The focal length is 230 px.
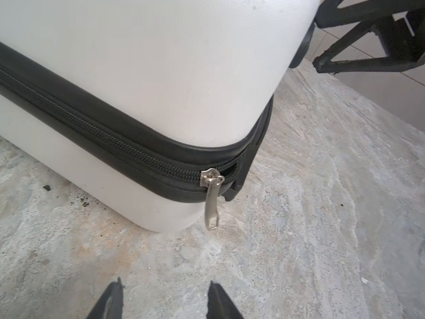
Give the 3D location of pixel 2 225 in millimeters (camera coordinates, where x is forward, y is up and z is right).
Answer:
(175, -56, -187)

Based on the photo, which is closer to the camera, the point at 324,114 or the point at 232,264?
the point at 232,264

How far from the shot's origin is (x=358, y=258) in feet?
0.99

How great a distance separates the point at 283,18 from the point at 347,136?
0.41 metres

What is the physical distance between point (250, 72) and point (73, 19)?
8.1 centimetres

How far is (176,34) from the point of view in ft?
0.29

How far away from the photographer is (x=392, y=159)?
0.46 metres

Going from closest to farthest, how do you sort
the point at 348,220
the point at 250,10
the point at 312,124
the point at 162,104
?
the point at 250,10 → the point at 162,104 → the point at 348,220 → the point at 312,124

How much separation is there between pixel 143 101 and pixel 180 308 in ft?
0.54

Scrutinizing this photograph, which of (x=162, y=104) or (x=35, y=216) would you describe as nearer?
(x=162, y=104)

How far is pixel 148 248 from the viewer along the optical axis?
0.21 metres

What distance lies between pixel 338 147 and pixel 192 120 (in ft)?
1.22

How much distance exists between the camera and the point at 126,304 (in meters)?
0.18

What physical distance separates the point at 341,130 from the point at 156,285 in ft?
1.31

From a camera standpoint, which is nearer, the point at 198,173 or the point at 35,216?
the point at 198,173

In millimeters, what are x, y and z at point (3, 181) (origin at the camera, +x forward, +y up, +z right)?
(195, -20, -207)

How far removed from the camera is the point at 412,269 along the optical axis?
31.8 cm

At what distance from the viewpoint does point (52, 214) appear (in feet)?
0.64

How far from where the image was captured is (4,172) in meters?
0.20

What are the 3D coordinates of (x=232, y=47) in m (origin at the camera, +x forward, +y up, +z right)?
(0.093, 0.040, 0.007)

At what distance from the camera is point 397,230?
0.35 m

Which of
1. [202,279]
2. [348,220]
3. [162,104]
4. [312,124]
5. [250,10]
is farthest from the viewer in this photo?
[312,124]

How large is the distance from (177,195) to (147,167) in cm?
2.7
